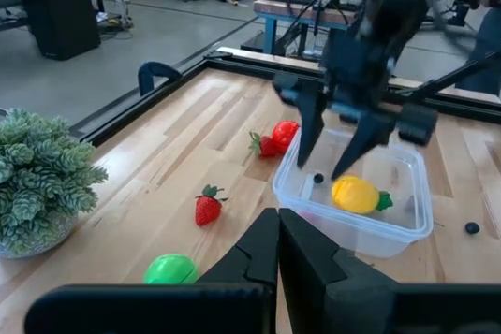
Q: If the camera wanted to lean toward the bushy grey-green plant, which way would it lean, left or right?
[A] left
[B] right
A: A
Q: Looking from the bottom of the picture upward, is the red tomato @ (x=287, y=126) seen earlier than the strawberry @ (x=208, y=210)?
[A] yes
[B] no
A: B
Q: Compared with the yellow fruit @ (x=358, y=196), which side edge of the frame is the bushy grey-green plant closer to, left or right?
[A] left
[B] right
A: A
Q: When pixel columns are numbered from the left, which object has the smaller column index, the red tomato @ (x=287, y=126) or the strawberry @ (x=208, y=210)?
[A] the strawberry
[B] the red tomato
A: A
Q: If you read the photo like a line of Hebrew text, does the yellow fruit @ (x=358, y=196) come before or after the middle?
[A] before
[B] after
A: A
